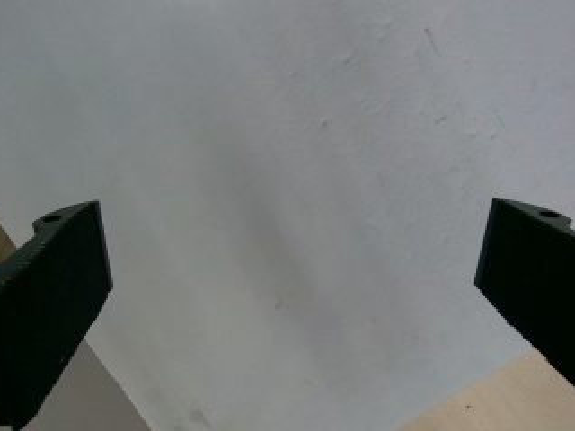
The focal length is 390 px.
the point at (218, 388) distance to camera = 212 millimetres
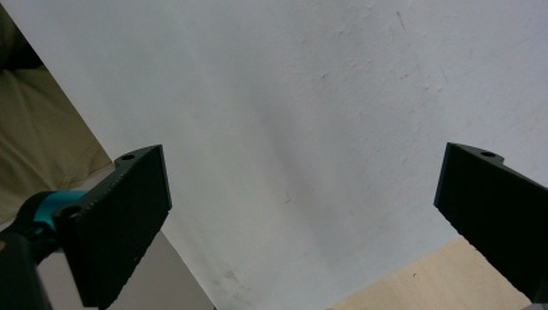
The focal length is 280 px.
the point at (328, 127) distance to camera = 212 millimetres
